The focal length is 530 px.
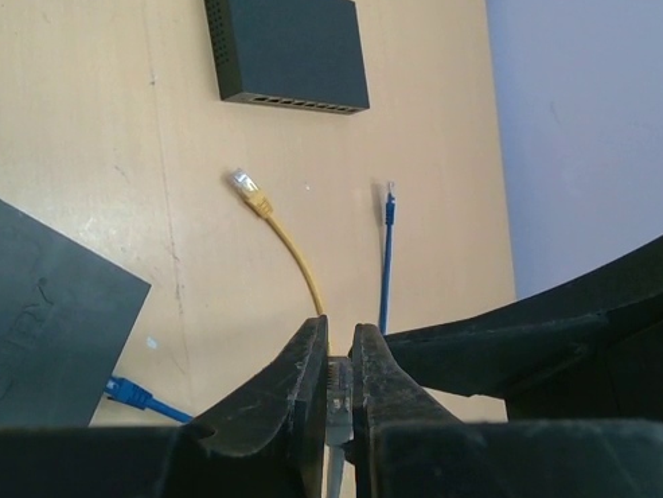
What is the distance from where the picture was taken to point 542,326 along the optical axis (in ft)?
0.549

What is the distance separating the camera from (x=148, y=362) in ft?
1.087

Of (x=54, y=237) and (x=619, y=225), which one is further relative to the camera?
(x=619, y=225)

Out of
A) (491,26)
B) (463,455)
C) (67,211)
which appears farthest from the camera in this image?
(491,26)

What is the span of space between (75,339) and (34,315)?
0.024 meters

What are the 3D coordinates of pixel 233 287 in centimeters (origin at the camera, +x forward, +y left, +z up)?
(38.8, 7.1, -2.8)

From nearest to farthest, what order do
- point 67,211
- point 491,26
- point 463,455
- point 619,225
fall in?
1. point 463,455
2. point 67,211
3. point 619,225
4. point 491,26

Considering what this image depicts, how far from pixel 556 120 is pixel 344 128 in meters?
0.437

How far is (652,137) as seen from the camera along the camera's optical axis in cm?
70.5

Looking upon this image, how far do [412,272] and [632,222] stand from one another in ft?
1.235

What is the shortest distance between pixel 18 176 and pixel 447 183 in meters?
0.490

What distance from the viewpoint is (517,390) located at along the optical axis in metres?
0.203

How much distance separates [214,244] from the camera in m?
0.379

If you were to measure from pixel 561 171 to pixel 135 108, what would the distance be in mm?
649

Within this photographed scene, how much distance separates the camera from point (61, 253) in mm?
275

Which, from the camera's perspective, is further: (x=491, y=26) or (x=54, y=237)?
(x=491, y=26)

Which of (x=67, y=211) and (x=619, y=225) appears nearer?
(x=67, y=211)

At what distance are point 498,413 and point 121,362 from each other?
56.7 cm

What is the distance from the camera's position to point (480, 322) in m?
0.174

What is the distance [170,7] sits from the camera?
36.9cm

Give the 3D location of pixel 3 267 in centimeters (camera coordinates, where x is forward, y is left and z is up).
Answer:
(25.5, 15.4, -0.9)

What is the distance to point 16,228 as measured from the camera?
0.261 m

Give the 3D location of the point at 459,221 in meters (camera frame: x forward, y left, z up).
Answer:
(0.681, -0.167, 0.036)
